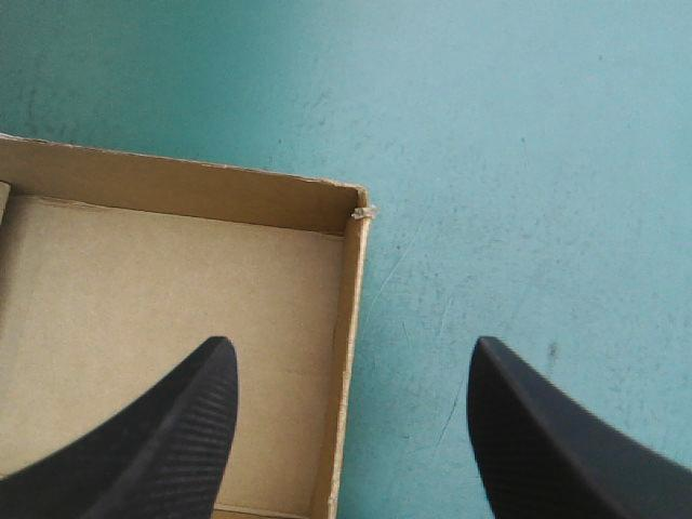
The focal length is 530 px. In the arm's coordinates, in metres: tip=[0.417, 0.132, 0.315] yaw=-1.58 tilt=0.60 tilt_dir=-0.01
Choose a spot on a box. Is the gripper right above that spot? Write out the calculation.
Box: pixel (137, 256)
Going straight down, the gripper lands at: (343, 367)
Gap right in the image ~ -0.139 m
Gap up in the image ~ 0.069 m
Image right, in the arm's axes = (cos(yaw), sin(yaw)) = (cos(-1.58), sin(-1.58)) = (-0.009, -1.000)
Image up, in the arm's axes = (-sin(yaw), cos(yaw)) = (1.000, -0.009)
Move = gap right * image right + gap up * image up = -0.139 * (-0.009, -1.000) + 0.069 * (1.000, -0.009) = (0.070, 0.138) m
Goal = tip + move = (0.417, 0.132) + (0.070, 0.138) = (0.487, 0.270) m
Length of the move = sqrt(0.070**2 + 0.138**2) = 0.155 m
Lined up (within 0.02 m)? 0.155 >= 0.02, so no
